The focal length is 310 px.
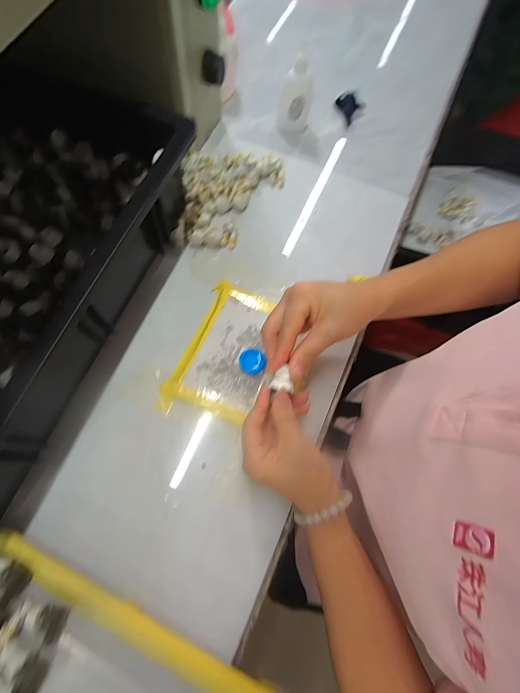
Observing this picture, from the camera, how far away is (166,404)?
320 millimetres

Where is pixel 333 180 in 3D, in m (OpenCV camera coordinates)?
(0.096, -0.221, 0.459)

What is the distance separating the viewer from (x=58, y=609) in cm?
23.2

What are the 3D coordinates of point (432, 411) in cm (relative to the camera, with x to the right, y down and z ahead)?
(12.7, 5.1, 23.9)

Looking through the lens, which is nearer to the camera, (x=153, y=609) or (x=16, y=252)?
(x=153, y=609)

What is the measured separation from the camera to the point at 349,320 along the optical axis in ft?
0.915

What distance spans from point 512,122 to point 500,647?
5.229 ft

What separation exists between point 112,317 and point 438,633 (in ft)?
1.311

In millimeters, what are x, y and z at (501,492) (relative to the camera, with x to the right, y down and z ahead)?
(136, 85, 179)

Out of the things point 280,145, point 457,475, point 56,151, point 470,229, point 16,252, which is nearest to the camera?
point 457,475

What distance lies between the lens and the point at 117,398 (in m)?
0.315

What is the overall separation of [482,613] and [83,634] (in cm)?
30.1

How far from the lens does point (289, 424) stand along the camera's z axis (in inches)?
10.34

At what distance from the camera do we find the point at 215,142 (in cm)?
48.1

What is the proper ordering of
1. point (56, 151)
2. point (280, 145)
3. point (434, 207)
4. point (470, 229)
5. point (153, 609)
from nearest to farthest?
point (153, 609) < point (56, 151) < point (280, 145) < point (470, 229) < point (434, 207)

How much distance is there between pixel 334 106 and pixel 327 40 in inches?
6.43

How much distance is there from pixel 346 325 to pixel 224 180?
28.0cm

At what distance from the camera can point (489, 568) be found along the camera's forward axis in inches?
6.53

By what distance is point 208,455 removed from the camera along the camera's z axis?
0.303 metres

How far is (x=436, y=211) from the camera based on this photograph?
67.0cm

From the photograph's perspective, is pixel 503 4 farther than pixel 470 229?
Yes

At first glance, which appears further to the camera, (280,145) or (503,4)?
(503,4)

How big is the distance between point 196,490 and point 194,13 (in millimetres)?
495
